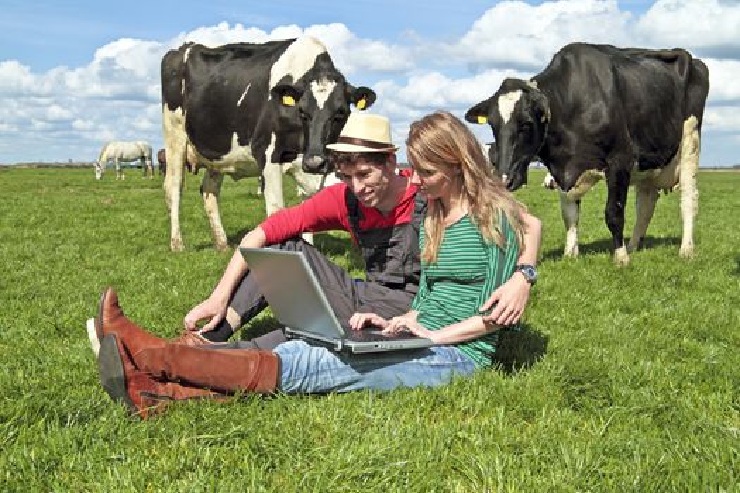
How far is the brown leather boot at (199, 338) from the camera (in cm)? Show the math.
Edge pixels: (173, 338), (225, 343)
Real span ≈ 31.3 cm
Apparent span = sqrt((225 - 173)^2 + (343 - 338)^2) = 52 px
Focal length ≈ 730 px
Depth = focal length * real span / apparent span = 730 * 31.3 / 52 = 439.4 cm
